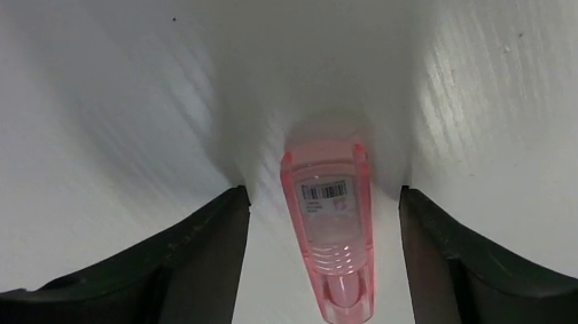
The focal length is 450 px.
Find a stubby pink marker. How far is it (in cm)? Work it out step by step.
Location: (323, 173)
Opposite edges: (297, 235), (372, 232)
Span in the image = sqrt((372 - 297)**2 + (235 - 232)**2) = 75 px
Physical span ~ 2.4 cm
Distance from the camera = focal length * physical span / span in the image = 450 * 2.4 / 75 = 14.4 cm
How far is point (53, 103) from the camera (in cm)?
12.8
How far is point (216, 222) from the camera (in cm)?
11.3
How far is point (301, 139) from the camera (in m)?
0.138
